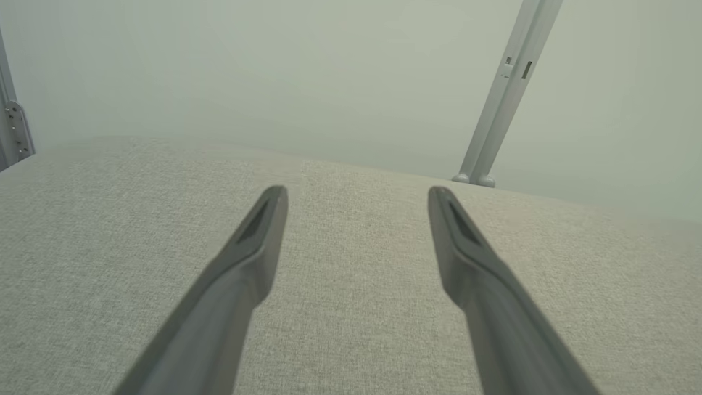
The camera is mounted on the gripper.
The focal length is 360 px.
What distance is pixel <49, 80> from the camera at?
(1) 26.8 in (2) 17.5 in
1
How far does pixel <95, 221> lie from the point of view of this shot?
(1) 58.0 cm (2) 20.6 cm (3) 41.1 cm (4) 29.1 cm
4
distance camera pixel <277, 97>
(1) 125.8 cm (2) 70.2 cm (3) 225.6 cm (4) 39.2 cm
2
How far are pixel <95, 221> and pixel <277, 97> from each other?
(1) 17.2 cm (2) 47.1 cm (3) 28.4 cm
2
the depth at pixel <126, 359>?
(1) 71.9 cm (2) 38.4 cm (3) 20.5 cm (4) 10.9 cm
3
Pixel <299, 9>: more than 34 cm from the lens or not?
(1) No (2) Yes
2
